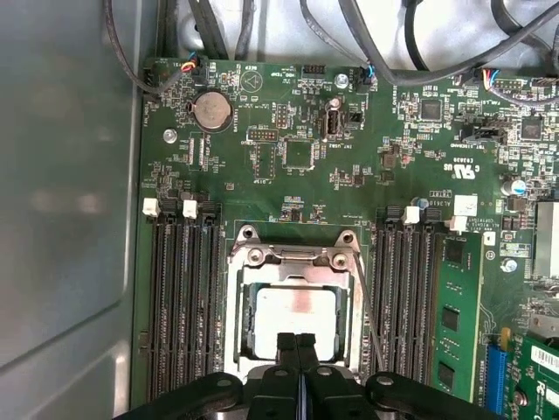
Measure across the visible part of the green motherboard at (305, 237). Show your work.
Real span ≈ 22.4 cm
Edge pixels: (137, 232), (533, 245)
Apparent span = √((533 - 137)² + (245 - 232)²) = 396 px
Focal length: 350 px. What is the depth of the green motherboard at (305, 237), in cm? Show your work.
Distance from the camera = focal length × real span / apparent span = 350 × 22.4 / 396 = 19.8 cm
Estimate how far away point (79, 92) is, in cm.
13.7
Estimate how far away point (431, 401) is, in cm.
9.6
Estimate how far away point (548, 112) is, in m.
0.195
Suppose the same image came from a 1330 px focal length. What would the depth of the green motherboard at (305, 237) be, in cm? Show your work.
Distance from the camera = focal length × real span / apparent span = 1330 × 22.4 / 396 = 75.2 cm
